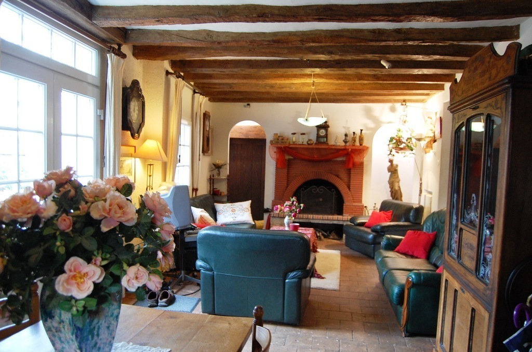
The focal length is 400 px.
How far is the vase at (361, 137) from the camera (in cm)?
759.7
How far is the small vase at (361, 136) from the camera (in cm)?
759.7
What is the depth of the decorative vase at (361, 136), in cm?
759.7
